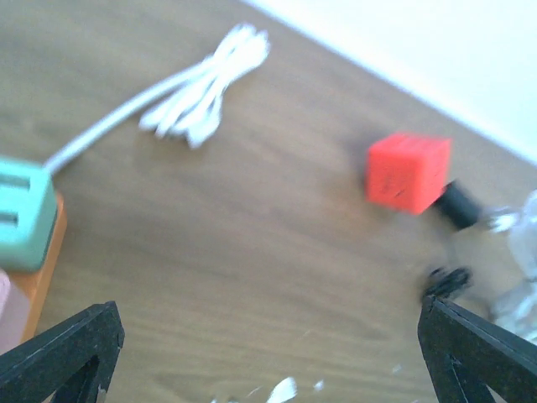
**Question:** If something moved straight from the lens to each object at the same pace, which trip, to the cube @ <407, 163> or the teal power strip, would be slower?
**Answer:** the cube

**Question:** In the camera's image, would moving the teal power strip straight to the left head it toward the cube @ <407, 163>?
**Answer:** no

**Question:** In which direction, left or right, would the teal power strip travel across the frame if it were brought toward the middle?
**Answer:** right

